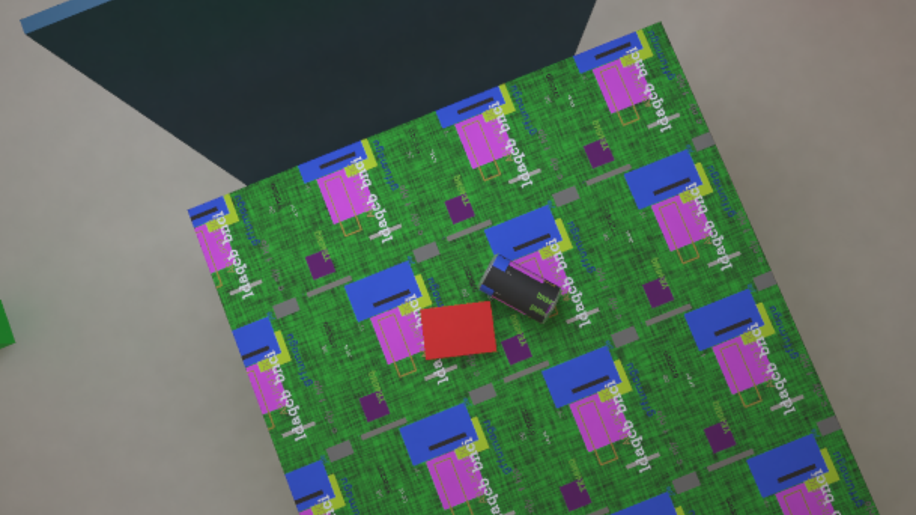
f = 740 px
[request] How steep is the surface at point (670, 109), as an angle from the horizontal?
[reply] 0°.
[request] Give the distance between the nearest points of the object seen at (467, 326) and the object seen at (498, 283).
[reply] 0.009 m.
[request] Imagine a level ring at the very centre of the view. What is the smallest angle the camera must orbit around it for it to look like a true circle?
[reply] 6°.
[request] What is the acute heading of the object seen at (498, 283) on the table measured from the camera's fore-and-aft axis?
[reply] 57°.
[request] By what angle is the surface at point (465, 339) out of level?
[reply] 0°.
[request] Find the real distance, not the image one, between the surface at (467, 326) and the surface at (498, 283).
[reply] 0.094 m.
